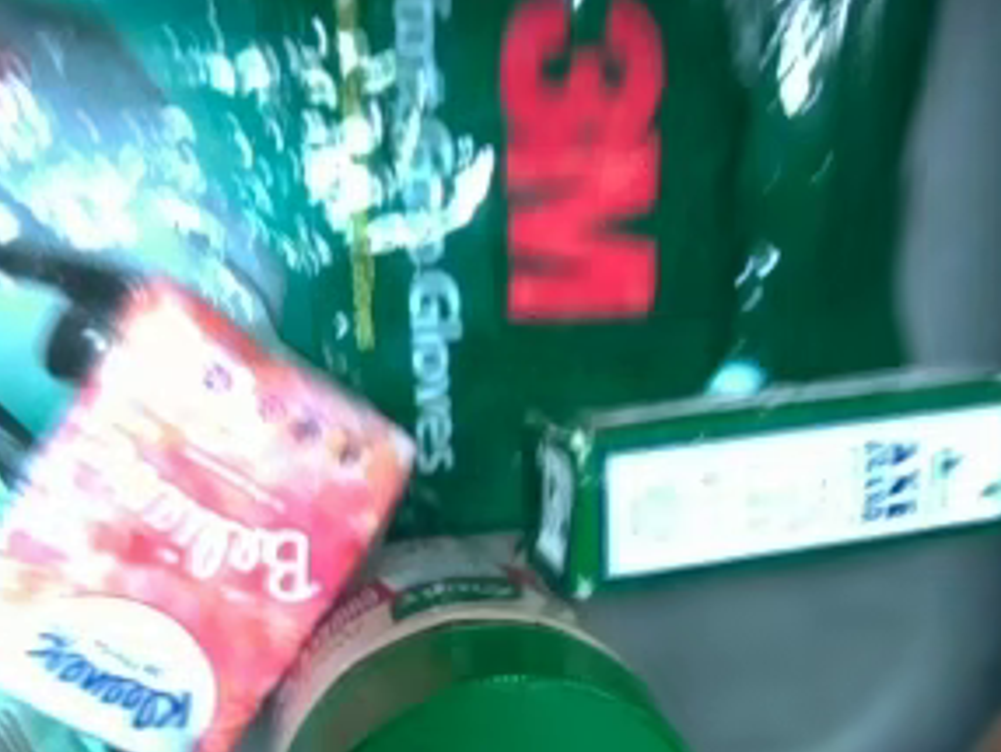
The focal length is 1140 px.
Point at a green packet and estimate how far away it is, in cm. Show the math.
Pixel: (684, 487)
Endpoints: (784, 389), (810, 551)
Size in the image = sqrt((810 - 784)^2 + (551 - 389)^2) = 164 px
Actual size ≈ 3.0 cm
Distance = focal length * actual size / size in the image = 1140 * 3.0 / 164 = 20.9 cm
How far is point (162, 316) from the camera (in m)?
0.190
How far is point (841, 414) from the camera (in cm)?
20.5
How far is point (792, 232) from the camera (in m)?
0.227
